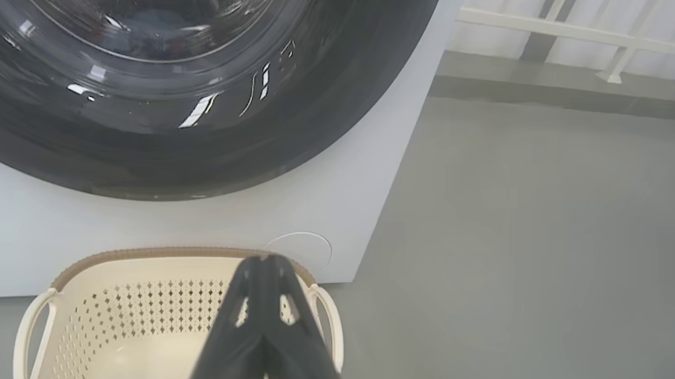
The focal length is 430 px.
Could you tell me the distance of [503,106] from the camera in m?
1.50

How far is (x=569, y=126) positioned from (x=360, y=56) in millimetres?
1298

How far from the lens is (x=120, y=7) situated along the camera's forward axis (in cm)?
37.3

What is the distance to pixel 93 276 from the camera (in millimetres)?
451

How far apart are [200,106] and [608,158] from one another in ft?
4.30

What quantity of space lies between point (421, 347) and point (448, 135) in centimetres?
73.2

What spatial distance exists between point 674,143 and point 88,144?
1.81 metres

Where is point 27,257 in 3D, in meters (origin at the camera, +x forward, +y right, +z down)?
(0.473, -0.379, 0.083)

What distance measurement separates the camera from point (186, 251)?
496 mm

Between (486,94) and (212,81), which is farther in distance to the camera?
(486,94)

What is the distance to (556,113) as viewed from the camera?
156.0cm

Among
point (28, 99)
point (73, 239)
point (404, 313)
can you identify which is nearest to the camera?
point (28, 99)

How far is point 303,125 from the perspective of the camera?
0.42 m

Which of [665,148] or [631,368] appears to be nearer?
[631,368]

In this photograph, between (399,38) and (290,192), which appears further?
(290,192)

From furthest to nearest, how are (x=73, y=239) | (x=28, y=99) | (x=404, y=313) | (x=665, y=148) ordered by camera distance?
(x=665, y=148)
(x=404, y=313)
(x=73, y=239)
(x=28, y=99)

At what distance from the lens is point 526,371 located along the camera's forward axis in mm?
649

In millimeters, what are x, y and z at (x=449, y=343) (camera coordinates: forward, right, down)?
(656, 169, 235)

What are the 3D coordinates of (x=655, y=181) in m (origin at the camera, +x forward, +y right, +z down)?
(1.286, 0.875, -0.019)

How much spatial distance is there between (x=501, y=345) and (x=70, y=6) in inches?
27.94

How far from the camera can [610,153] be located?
138.0 cm

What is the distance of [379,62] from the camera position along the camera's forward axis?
0.40 meters

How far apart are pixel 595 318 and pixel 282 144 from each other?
67.2 centimetres
